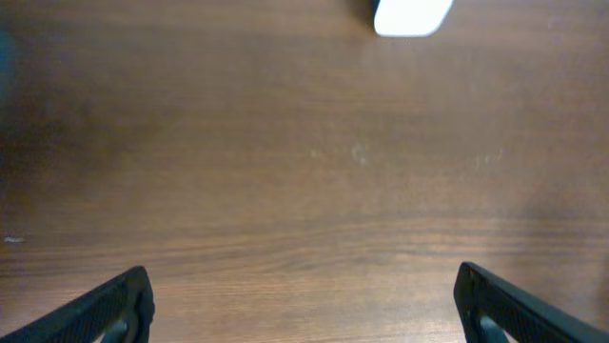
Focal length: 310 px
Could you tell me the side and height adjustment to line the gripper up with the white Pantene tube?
12.3 centimetres right, then 7.6 centimetres up
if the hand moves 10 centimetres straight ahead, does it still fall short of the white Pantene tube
yes
